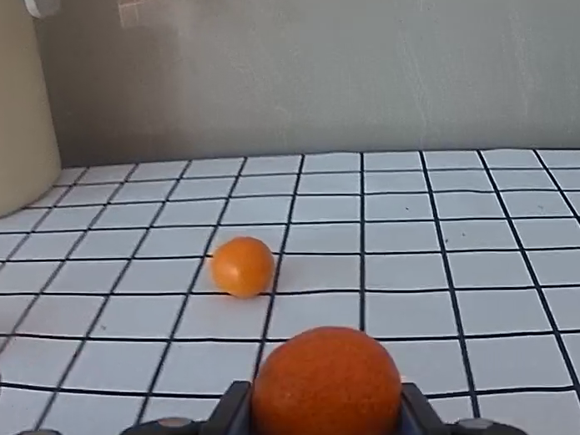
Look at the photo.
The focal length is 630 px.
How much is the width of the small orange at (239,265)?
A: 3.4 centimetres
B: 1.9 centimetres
A: 3.4 centimetres
